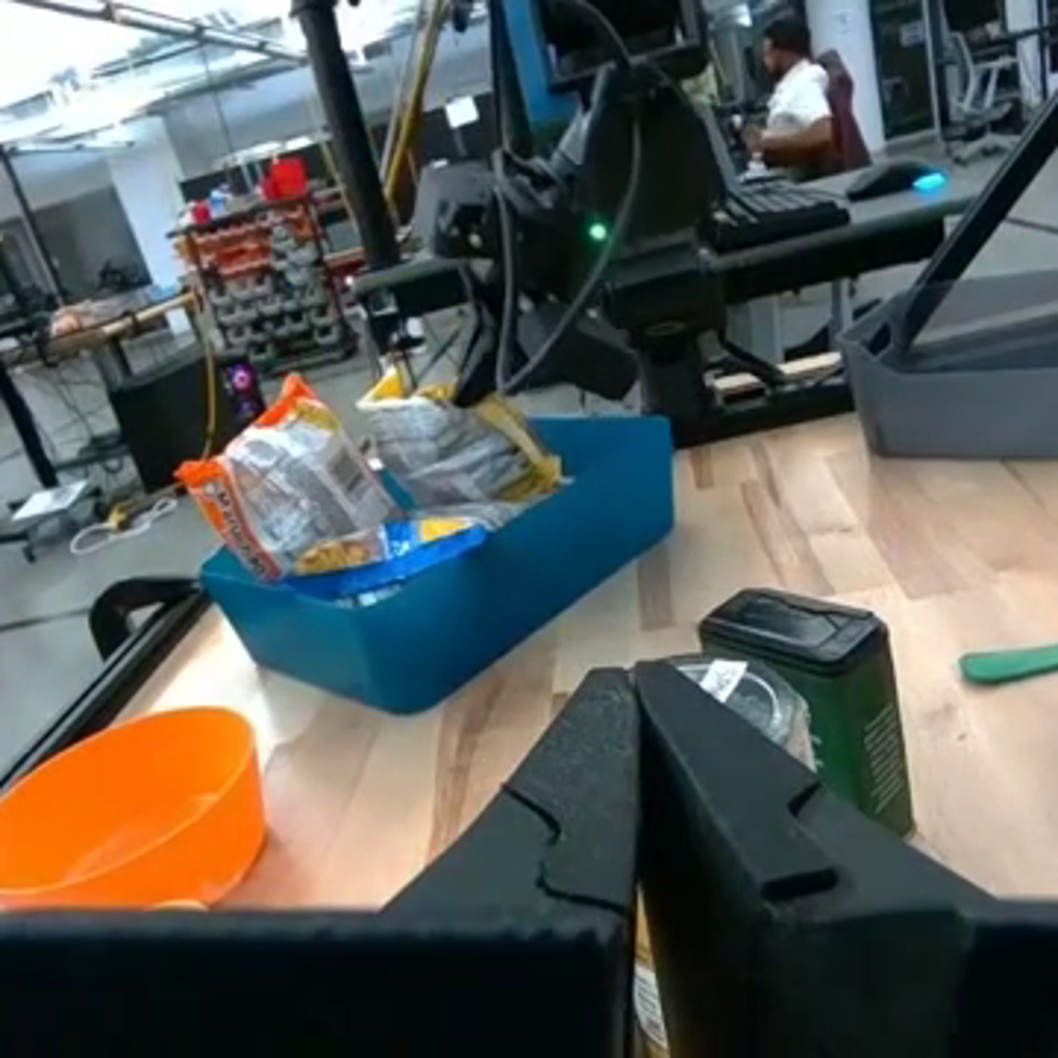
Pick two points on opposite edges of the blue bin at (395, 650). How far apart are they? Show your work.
Physical size ≈ 26.9 cm
Edge pixels: (254, 657), (670, 488)
Apparent size = √((670 − 254)² + (657 − 488)²) = 449 px
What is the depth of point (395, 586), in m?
0.496
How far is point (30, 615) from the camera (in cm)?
344.0
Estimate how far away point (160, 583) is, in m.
0.675
